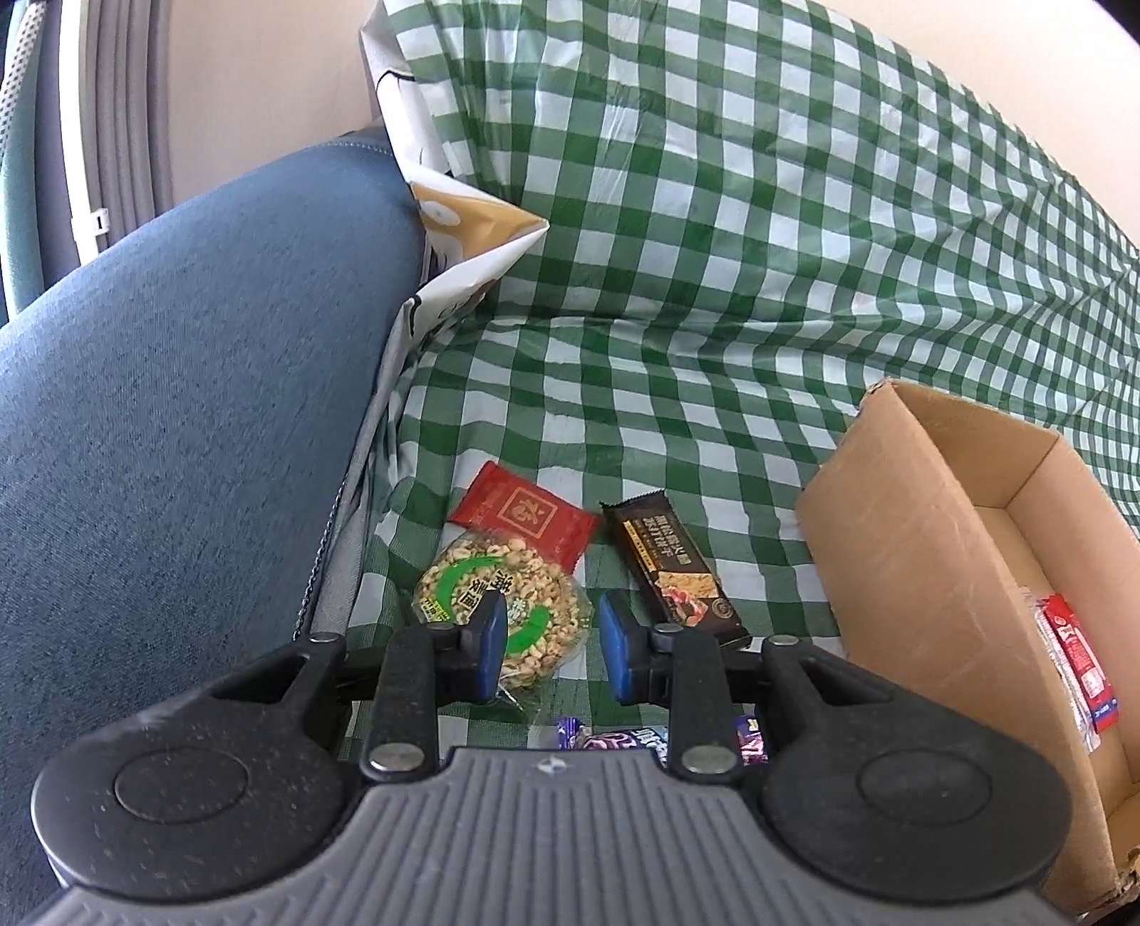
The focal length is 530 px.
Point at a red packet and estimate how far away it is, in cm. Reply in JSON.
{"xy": [524, 517], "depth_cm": 31.3}
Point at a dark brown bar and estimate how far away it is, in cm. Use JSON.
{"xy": [672, 570], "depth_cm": 30.0}
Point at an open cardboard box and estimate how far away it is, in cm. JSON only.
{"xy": [920, 527], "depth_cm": 24.4}
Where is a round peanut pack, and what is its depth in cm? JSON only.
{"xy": [553, 600], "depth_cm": 26.0}
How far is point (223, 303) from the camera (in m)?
0.181
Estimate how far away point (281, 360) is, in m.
0.196
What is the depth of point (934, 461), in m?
0.238
